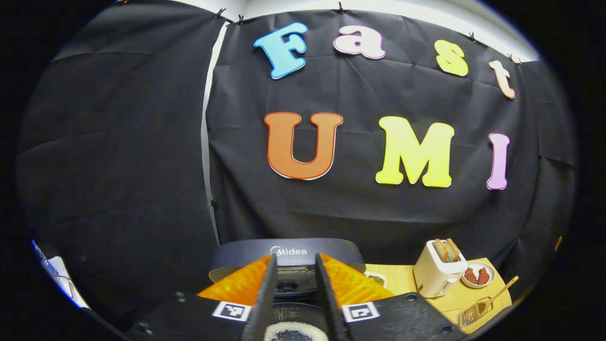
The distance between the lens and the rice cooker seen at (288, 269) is 161 mm.
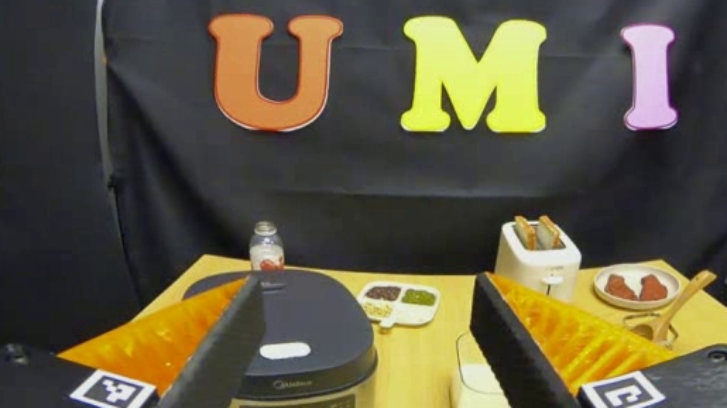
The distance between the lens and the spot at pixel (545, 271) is 698 mm.
